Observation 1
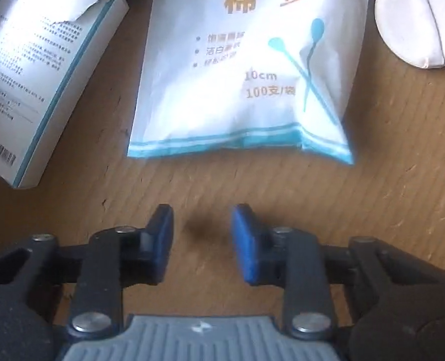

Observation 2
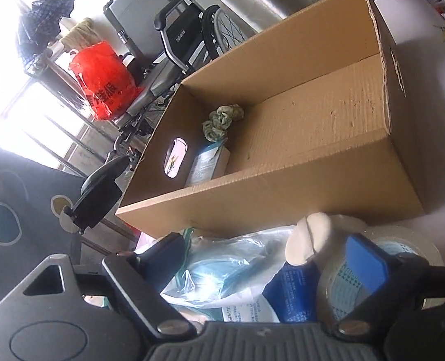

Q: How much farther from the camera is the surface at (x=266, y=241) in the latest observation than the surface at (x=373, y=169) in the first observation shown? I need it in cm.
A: 14.7
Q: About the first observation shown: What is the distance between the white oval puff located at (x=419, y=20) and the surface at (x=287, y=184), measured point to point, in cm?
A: 10.3
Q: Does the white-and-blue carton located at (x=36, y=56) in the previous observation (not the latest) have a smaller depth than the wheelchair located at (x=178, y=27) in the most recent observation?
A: Yep.
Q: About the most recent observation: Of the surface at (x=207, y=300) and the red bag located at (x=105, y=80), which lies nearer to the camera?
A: surface at (x=207, y=300)
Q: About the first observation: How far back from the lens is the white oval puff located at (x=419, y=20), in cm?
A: 15.1
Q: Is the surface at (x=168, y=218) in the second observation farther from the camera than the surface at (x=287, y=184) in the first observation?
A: Yep.
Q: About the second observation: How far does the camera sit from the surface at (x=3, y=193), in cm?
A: 130.2
